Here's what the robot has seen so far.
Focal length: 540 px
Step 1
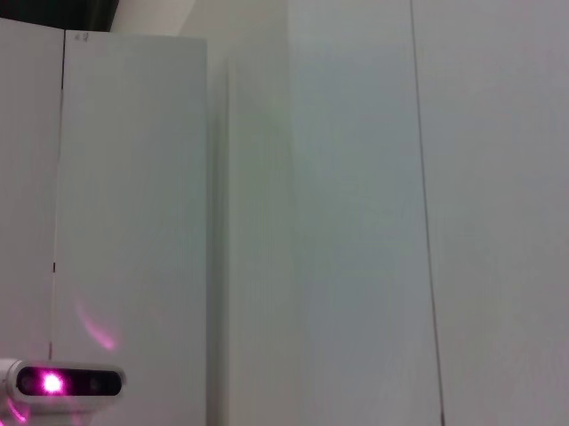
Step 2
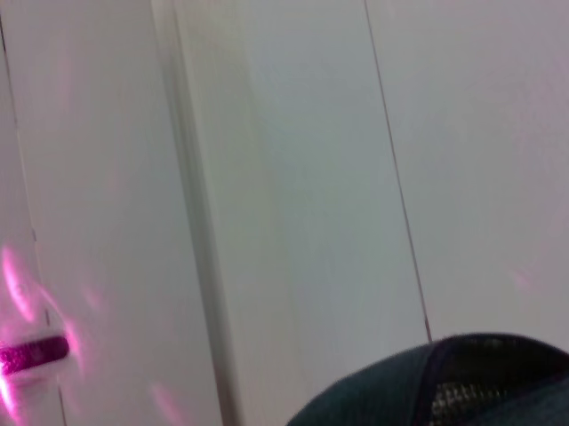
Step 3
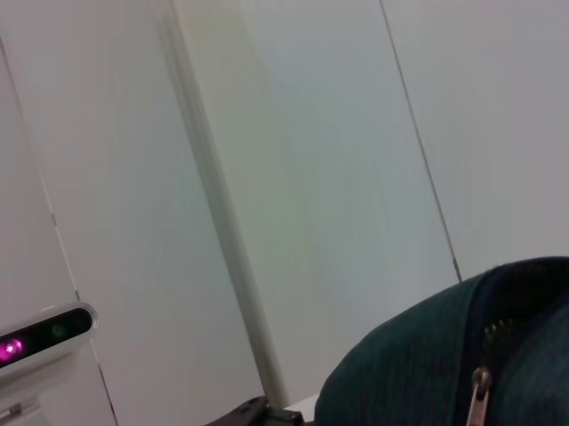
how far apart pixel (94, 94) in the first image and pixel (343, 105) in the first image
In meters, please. About 0.786 meters
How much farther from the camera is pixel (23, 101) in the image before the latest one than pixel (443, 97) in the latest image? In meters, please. 0.719 meters
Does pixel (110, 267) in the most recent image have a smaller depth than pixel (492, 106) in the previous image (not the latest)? No
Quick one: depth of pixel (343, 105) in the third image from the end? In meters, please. About 0.812 meters
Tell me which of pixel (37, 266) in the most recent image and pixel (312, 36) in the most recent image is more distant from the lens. Pixel (37, 266) in the most recent image
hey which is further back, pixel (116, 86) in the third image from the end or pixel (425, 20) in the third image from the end Pixel (116, 86) in the third image from the end
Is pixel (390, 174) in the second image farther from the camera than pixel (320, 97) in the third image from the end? No
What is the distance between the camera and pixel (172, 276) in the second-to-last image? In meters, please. About 1.273 meters
